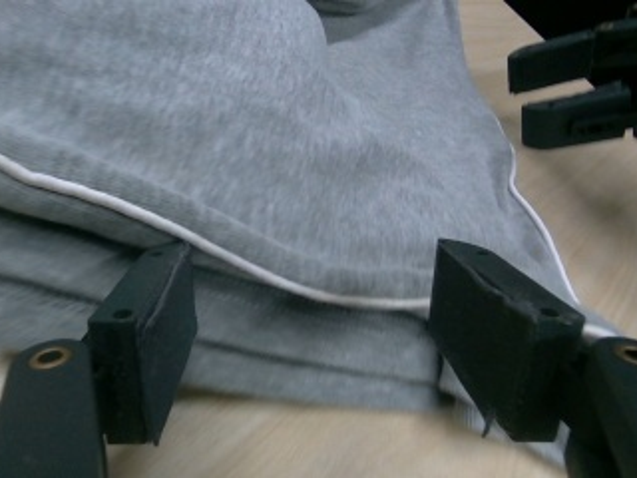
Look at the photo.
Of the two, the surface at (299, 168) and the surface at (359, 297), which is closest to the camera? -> surface at (359, 297)
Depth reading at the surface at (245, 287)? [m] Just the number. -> 0.11
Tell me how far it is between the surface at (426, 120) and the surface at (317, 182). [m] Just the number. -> 0.10
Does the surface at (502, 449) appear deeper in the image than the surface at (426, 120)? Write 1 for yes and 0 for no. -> 0
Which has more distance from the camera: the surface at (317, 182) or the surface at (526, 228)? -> surface at (526, 228)
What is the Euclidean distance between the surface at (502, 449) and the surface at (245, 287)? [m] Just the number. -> 0.10
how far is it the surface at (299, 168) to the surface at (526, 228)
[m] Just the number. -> 0.13
